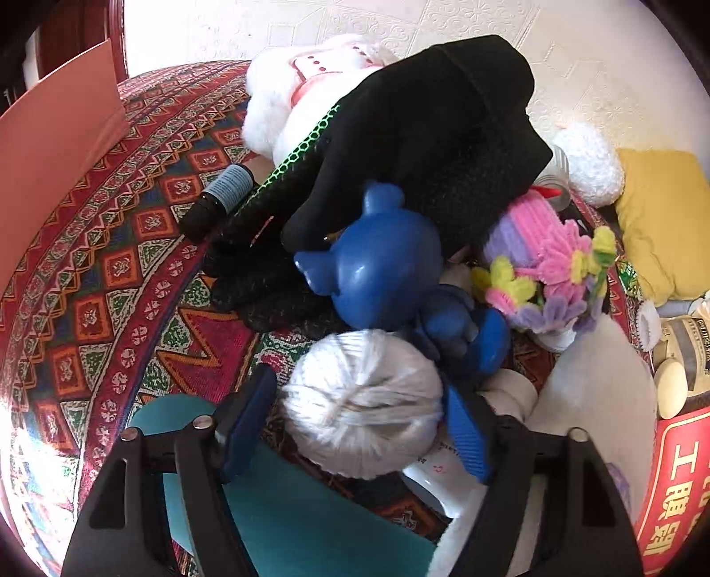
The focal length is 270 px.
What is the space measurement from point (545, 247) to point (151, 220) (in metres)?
0.255

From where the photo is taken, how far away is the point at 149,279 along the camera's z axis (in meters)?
0.135

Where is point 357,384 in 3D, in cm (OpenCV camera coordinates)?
(0.2, 3.2, 9.1)

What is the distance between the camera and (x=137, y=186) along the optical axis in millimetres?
166

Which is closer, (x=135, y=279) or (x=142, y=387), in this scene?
(x=142, y=387)

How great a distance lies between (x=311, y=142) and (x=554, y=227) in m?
0.144

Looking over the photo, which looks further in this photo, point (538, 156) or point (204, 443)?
point (538, 156)

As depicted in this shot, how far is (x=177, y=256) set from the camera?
147 mm

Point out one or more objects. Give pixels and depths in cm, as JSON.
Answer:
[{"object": "dark bottle", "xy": [219, 199], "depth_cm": 16.2}, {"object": "black knit glove", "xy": [430, 133], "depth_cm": 11.5}, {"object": "fluffy white plush toy", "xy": [288, 102], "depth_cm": 15.6}]

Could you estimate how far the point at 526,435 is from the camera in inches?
2.42

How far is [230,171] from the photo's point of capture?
169 mm

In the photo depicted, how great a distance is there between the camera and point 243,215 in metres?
0.139

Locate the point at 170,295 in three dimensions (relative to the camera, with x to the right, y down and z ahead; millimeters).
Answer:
(-105, 1, 134)

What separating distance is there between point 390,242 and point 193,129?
0.849 feet

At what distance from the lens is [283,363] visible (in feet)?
0.436

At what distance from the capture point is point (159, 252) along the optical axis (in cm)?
14.5

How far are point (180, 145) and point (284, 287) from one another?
19.7 centimetres

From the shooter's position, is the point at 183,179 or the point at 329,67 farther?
the point at 183,179
